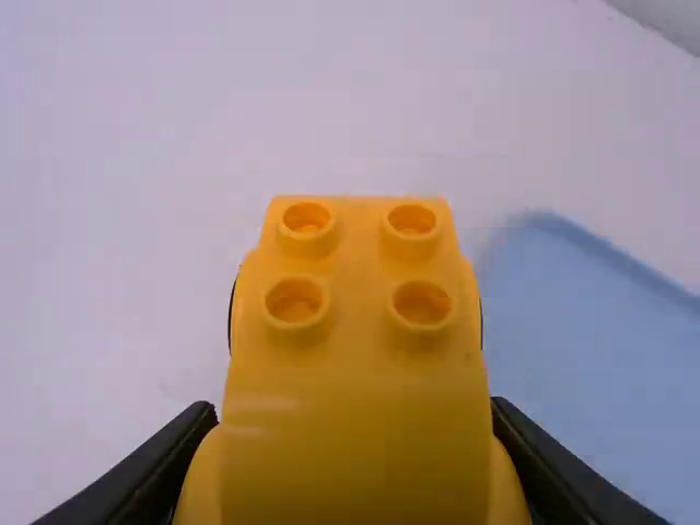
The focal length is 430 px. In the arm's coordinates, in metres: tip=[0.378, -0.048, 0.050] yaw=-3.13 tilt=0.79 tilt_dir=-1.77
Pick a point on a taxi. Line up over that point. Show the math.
Taxi: at (356, 362)
Going straight down, the gripper lands at: (354, 424)
Error right in the picture ≈ -0.006 m
Error up in the picture ≈ 0.010 m
Picture right, in the arm's axes = (cos(yaw), sin(yaw)) = (cos(-3.13), sin(-3.13)) = (-1.000, -0.012)
Picture up, in the arm's axes = (-sin(yaw), cos(yaw)) = (0.012, -1.000)
Move = error right · picture right + error up · picture up = -0.006 · (-1.000, -0.012) + 0.010 · (0.012, -1.000) = (0.006, -0.010) m
New position = tip + move = (0.378, -0.048) + (0.006, -0.010) = (0.384, -0.058) m
Distance to move = √(0.006² + (-0.010)²) = 0.012 m
Lined up to begin with (within 0.02 m)? 0.012 < 0.02, so yes
